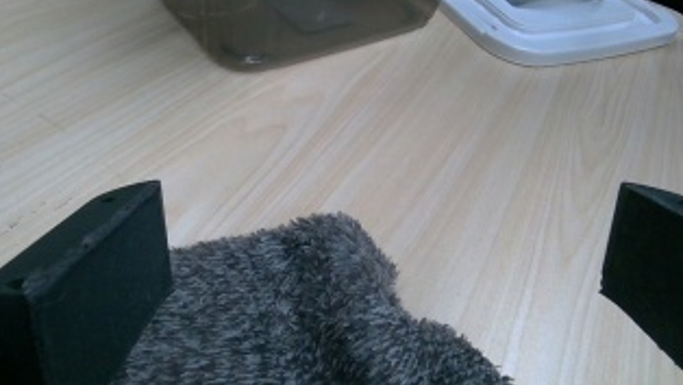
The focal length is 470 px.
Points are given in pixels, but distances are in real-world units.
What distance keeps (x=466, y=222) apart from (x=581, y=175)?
0.10m

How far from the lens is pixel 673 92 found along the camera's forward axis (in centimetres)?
38.0

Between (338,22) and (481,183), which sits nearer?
(481,183)

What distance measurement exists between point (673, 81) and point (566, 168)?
19.3cm

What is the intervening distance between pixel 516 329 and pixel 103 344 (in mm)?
181

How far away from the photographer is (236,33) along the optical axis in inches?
10.65

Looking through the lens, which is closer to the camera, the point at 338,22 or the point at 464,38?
the point at 338,22

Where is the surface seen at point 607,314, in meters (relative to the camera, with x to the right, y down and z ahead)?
(0.125, 0.057, 0.224)

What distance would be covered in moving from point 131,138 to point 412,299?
0.16m

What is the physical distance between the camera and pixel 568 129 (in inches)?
12.57

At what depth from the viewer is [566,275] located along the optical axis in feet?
0.77

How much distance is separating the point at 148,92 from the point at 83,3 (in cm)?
10.8

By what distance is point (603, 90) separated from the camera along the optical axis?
36.3 cm

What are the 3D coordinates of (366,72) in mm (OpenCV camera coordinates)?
(17, -82, 320)

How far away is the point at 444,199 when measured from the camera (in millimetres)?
255

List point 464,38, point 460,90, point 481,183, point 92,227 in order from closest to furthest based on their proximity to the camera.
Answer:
point 92,227 < point 481,183 < point 460,90 < point 464,38

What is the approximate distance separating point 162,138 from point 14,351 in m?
0.20

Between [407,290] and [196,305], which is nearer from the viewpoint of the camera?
[196,305]

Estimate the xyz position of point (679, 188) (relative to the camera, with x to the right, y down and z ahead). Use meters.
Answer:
(0.215, -0.003, 0.297)

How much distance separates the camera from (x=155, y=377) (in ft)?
0.48

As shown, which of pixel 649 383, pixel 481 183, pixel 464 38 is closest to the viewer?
pixel 649 383

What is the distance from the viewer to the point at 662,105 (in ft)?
1.20

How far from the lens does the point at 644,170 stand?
304 mm
